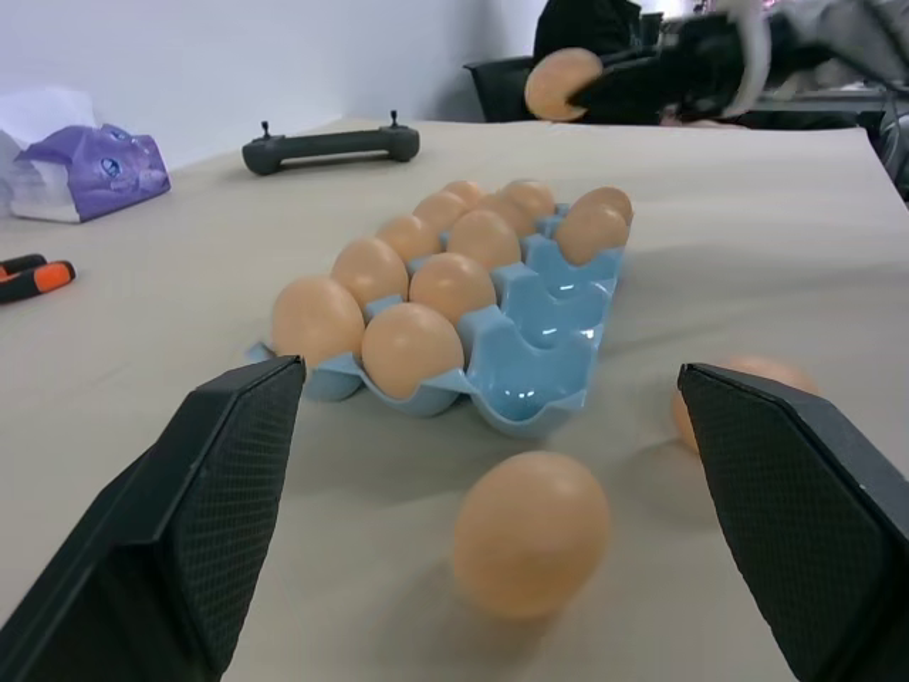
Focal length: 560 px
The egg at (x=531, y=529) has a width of 1.8in.
